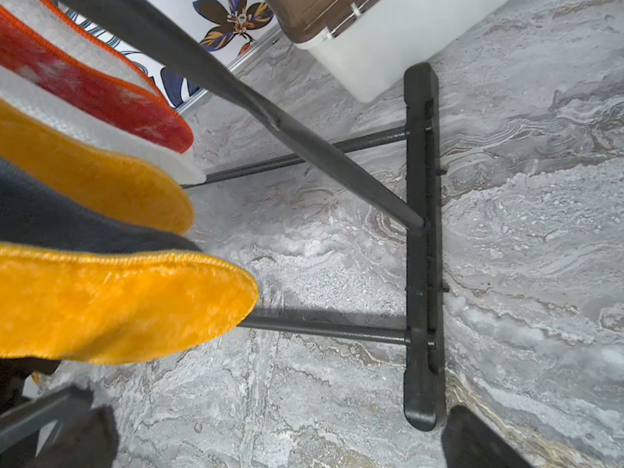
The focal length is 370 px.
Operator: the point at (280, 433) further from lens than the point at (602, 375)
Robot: yes
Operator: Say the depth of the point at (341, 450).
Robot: 360 millimeters
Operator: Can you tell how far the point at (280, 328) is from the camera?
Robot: 406 millimeters
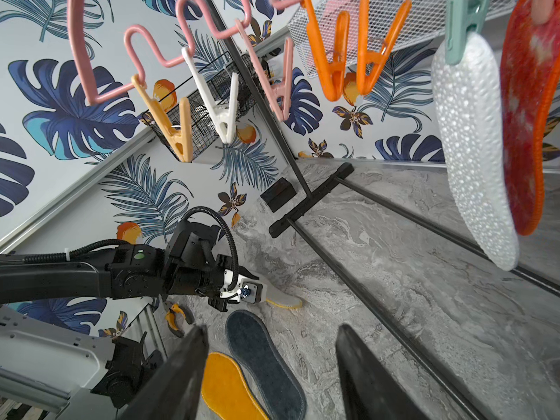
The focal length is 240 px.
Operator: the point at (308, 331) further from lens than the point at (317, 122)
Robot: no
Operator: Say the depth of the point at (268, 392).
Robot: 412 millimeters
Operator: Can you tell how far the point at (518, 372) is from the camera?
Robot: 297 millimeters
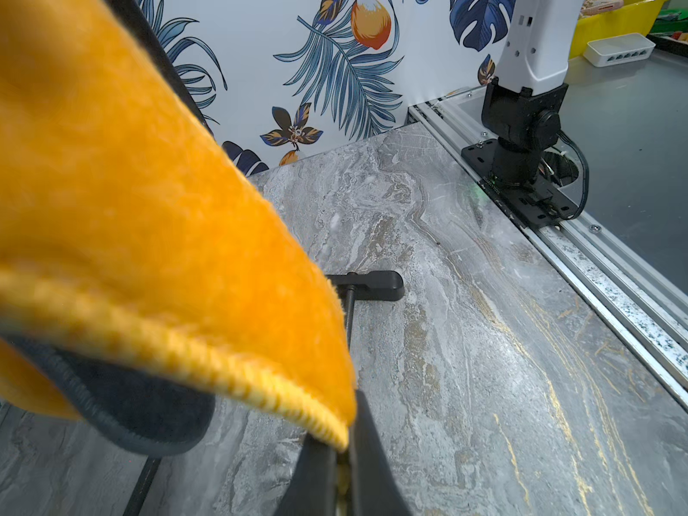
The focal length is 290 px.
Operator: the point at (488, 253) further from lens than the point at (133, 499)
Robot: yes
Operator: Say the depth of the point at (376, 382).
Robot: 321 millimeters
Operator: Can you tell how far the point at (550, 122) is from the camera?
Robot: 349 millimeters
